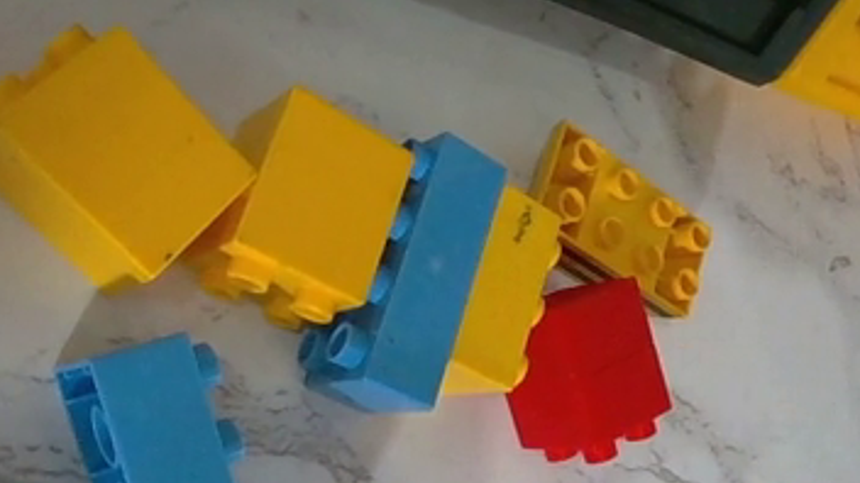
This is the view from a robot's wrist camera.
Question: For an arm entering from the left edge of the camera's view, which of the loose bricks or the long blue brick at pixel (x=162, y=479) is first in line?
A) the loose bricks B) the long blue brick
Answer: B

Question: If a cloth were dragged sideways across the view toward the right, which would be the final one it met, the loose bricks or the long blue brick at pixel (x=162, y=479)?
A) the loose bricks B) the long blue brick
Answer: A

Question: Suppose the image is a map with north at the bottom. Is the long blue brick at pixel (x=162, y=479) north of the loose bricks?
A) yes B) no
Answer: A

